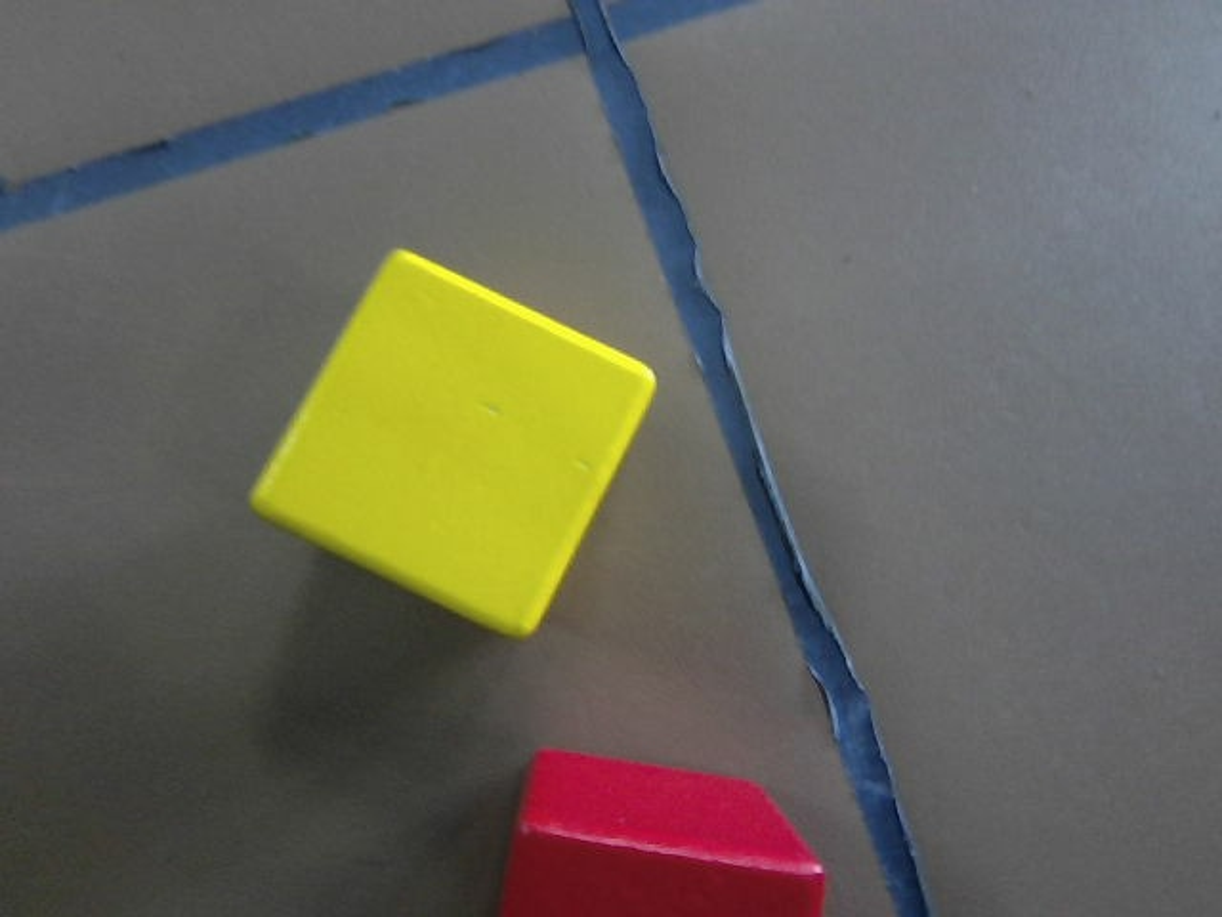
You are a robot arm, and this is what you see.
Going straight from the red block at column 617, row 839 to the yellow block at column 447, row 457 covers 6.4 centimetres.
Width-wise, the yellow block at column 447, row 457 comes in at 4.9 centimetres.
